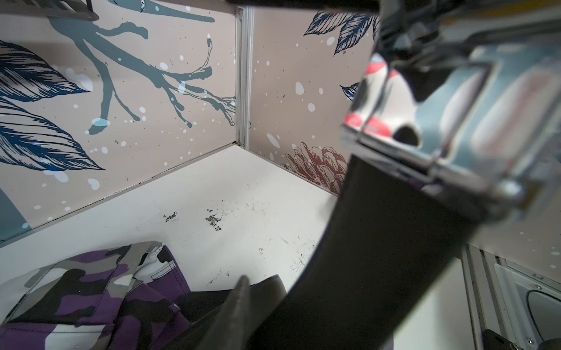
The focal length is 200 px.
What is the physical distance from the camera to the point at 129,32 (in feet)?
1.346

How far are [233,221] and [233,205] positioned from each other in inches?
1.88

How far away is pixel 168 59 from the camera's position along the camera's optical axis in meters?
0.489

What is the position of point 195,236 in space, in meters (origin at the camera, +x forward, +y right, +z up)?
(0.404, -0.172, -0.125)

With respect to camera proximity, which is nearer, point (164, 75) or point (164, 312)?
point (164, 312)

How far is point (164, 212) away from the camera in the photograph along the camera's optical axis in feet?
1.445

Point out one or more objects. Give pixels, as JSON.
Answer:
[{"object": "chrome buckle", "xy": [425, 142]}, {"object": "black strap", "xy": [379, 242]}]

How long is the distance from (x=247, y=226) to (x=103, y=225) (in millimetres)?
283

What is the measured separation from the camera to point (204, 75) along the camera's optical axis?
1.908ft

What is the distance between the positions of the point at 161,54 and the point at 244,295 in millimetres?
568

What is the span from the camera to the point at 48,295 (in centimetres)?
22.6

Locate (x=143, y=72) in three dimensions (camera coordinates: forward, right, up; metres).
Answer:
(0.457, -0.316, 0.214)

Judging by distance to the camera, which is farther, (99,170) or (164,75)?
(164,75)

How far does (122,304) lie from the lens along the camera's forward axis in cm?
24.1

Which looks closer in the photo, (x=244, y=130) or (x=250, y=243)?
(x=250, y=243)

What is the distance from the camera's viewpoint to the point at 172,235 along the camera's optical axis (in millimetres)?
398

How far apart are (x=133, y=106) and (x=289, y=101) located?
406 millimetres

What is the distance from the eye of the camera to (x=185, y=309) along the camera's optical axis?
0.949 ft
